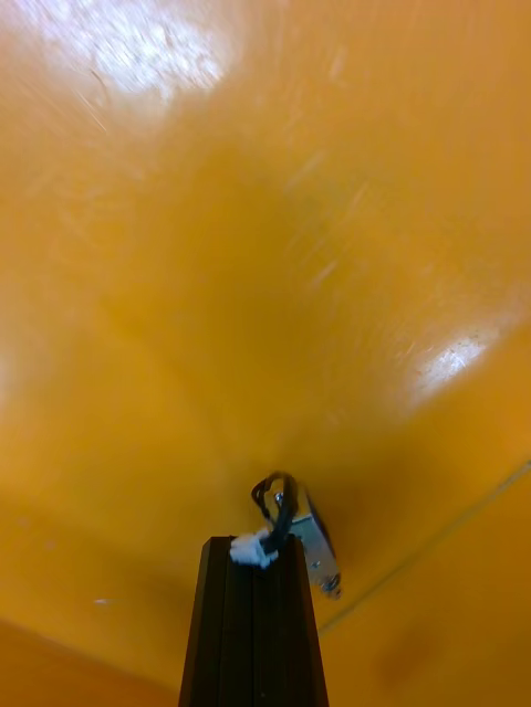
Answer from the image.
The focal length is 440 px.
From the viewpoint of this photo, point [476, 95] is 10.7 centimetres away.
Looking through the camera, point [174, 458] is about 13.9 centimetres away.
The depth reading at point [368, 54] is 10.1 centimetres.
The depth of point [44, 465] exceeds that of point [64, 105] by 3.6 centimetres.
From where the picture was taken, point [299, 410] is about 13.7 centimetres away.
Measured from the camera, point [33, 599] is 15.6 centimetres away.
